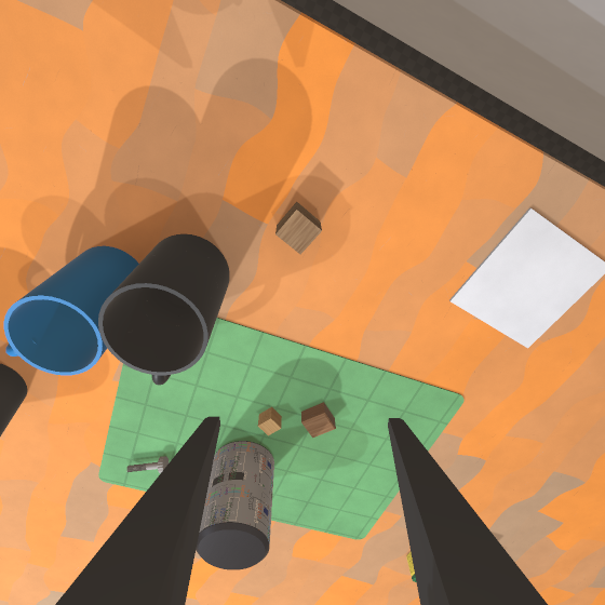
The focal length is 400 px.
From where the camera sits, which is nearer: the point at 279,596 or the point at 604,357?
the point at 604,357

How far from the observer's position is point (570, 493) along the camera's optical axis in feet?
1.747

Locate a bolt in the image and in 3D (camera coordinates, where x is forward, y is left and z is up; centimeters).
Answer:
(150, 466), at (47.8, 18.1, -19.5)

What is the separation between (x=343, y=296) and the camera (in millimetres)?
393

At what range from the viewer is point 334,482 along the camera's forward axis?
0.514 metres

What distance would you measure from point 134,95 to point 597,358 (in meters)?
0.513

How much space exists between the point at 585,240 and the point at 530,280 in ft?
0.186

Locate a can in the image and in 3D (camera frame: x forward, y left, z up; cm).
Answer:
(238, 507), at (39.7, 6.4, -20.3)

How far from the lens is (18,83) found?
1.002 ft

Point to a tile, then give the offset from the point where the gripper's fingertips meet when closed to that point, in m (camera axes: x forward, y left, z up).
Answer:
(529, 280), offset (0.238, -0.218, 0.065)

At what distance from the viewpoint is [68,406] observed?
17.80 inches

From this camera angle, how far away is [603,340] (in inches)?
16.59

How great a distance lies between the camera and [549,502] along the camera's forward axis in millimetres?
541

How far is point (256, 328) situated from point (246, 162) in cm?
16.2

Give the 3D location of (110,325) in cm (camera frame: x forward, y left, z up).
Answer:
(29.3, 14.0, -1.7)

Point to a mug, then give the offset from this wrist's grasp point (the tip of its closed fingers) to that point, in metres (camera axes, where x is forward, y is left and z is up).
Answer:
[162,317], offset (0.214, 0.126, 0.030)

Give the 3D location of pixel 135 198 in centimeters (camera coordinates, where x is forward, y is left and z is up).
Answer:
(34.6, 14.4, 9.0)

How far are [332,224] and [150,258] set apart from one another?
156 millimetres

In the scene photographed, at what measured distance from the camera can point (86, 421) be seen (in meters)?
0.463

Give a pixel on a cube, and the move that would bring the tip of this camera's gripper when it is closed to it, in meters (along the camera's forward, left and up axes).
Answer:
(269, 420), offset (0.293, 0.037, -0.086)

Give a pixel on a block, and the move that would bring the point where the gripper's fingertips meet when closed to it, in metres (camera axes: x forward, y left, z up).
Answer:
(298, 228), offset (0.185, 0.004, 0.105)

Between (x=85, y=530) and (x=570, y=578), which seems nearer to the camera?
(x=85, y=530)

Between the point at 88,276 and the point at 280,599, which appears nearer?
the point at 88,276
